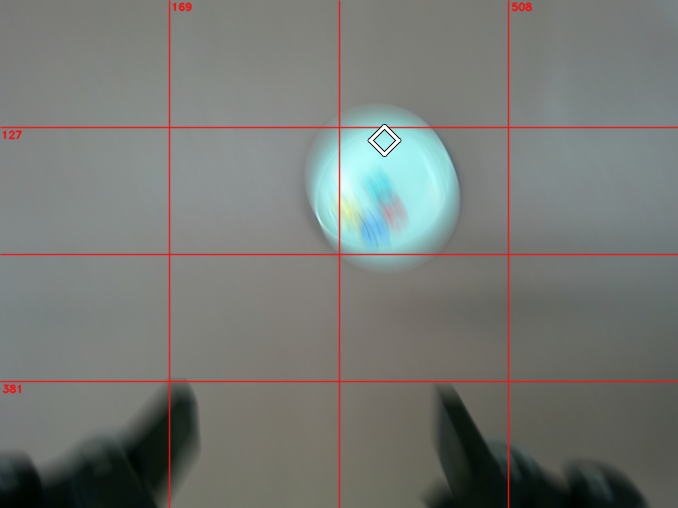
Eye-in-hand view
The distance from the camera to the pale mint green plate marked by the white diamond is 57.5 cm.
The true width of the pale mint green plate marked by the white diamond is 20.0 cm.
